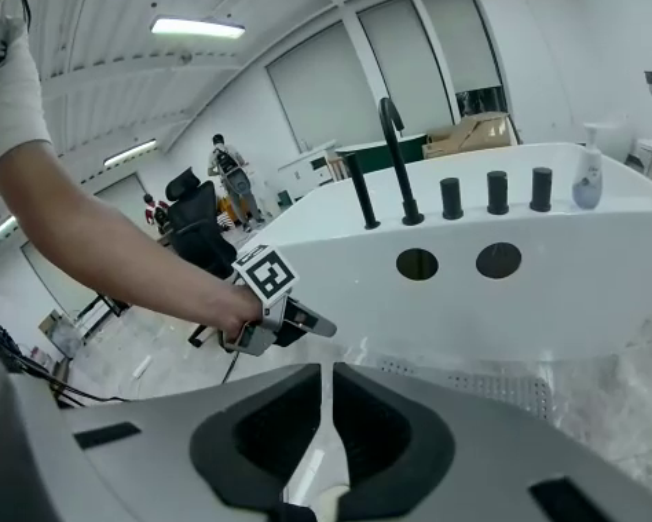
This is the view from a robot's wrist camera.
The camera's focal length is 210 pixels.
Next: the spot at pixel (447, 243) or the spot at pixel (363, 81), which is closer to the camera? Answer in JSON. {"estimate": "spot at pixel (447, 243)"}
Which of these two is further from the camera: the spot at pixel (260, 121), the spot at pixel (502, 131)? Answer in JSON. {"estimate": "spot at pixel (260, 121)"}
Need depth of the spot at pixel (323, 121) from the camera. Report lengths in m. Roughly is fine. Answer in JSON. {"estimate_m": 3.1}
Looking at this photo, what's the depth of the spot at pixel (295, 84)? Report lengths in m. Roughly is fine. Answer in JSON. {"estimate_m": 2.8}
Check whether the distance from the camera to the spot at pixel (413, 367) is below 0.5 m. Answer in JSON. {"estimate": false}
